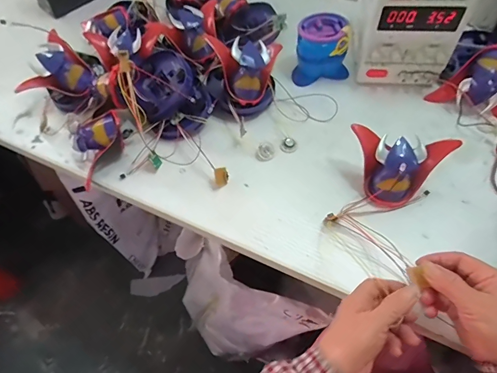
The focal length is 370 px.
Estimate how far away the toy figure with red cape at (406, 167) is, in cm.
48.9
